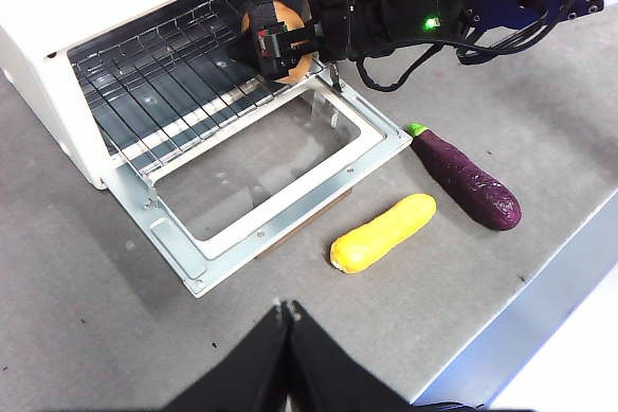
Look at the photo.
Of the oven @ [26, 39] and the potato @ [288, 19], the fingers are closer to the oven.
